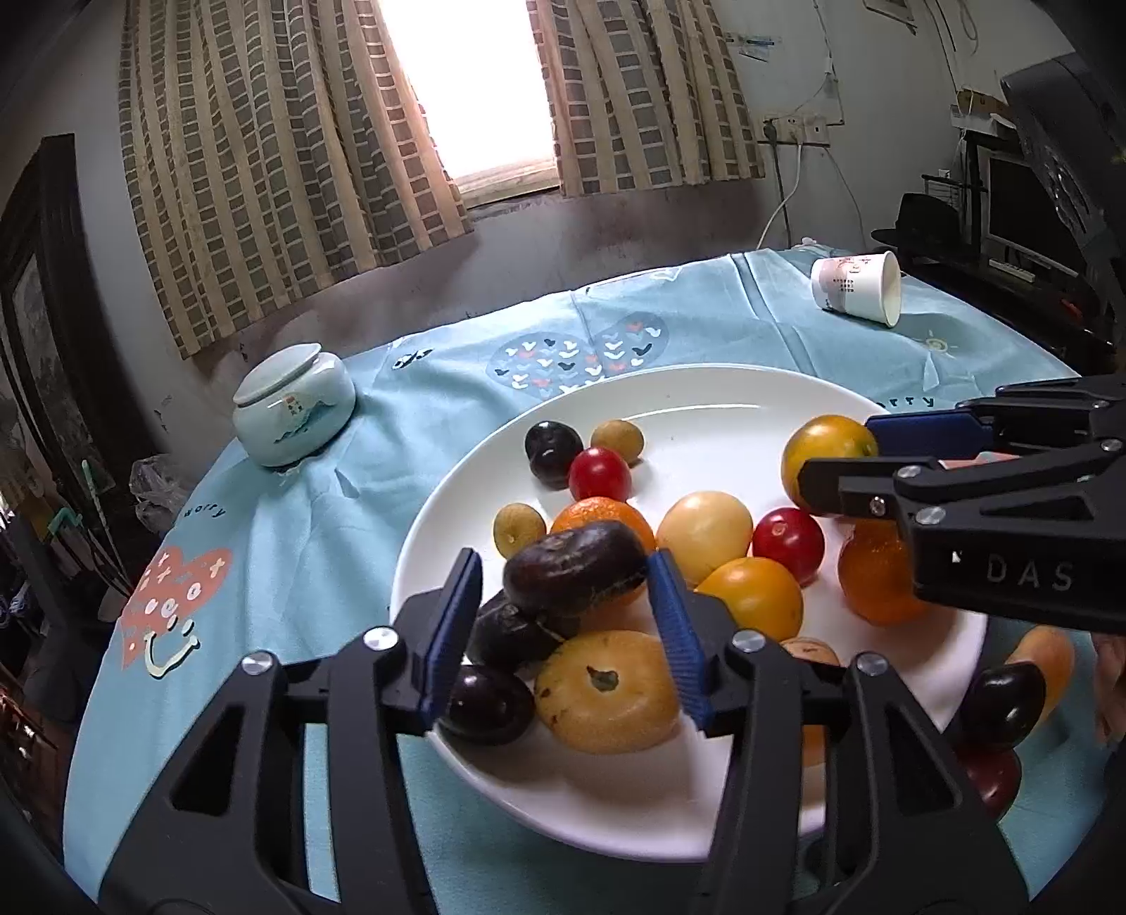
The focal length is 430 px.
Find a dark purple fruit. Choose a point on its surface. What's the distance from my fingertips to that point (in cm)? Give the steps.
Where the fingertips would meet: pixel (561, 558), depth ≈ 13.1 cm
Dark purple fruit: pixel (592, 564), depth ≈ 11.0 cm
Ahead = object depth - fingertip depth = 11.0 - 13.1 = -2.1 cm
Right of the fingertips ≈ 0.8 cm
Down from the fingertips ≈ -0.4 cm
Total distance = √(ahead² + right² + down²) = √((-2.1)² + 0.8² + (-0.4)²) = 2.3 cm
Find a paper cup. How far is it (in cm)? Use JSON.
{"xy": [862, 287], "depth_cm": 30.1}
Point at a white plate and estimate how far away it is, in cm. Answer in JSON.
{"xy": [717, 427], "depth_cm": 24.3}
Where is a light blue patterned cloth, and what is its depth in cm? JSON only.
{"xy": [287, 560], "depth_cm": 23.8}
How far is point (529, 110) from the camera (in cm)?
74.0
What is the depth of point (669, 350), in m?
0.35
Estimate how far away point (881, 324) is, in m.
0.31
